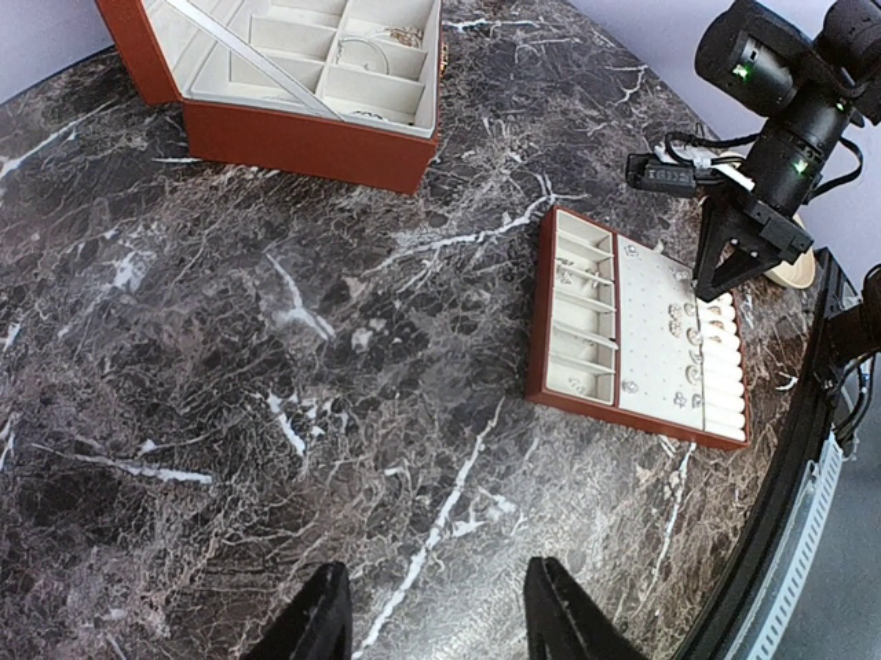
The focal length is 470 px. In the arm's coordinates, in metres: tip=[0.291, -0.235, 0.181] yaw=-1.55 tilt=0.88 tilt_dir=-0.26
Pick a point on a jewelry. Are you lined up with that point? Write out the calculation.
Jewelry: pixel (347, 40)
Where the gripper would land if it went straight down: (343, 549)
Offset right in the picture ≈ -0.031 m
Offset up in the picture ≈ 0.384 m
Picture right, in the arm's axes = (cos(yaw), sin(yaw)) = (cos(-1.55), sin(-1.55)) = (0.021, -1.000)
Picture up, in the arm's axes = (-sin(yaw), cos(yaw)) = (1.000, 0.021)
Move = offset right × picture right + offset up × picture up = -0.031 × (0.021, -1.000) + 0.384 × (1.000, 0.021) = (0.383, 0.039) m
Target = tip + move = (0.291, -0.235) + (0.383, 0.039) = (0.674, -0.196) m
Distance to move = √(0.383² + 0.039²) = 0.385 m
Lined up (within 0.02 m)? 0.385 ≥ 0.02, so no
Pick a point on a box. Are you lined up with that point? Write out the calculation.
Box: pixel (628, 351)
Where the gripper would land if it went straight down: (343, 549)
Offset right in the picture ≈ 0.193 m
Offset up in the picture ≈ 0.127 m
Picture right, in the arm's axes = (cos(yaw), sin(yaw)) = (cos(-1.55), sin(-1.55)) = (0.021, -1.000)
Picture up, in the arm's axes = (-sin(yaw), cos(yaw)) = (1.000, 0.021)
Move = offset right × picture right + offset up × picture up = 0.193 × (0.021, -1.000) + 0.127 × (1.000, 0.021) = (0.131, -0.190) m
Target = tip + move = (0.291, -0.235) + (0.131, -0.190) = (0.422, -0.425) m
Distance to move = √(0.131² + (-0.190)²) = 0.231 m
Lined up (within 0.02 m)? 0.231 ≥ 0.02, so no
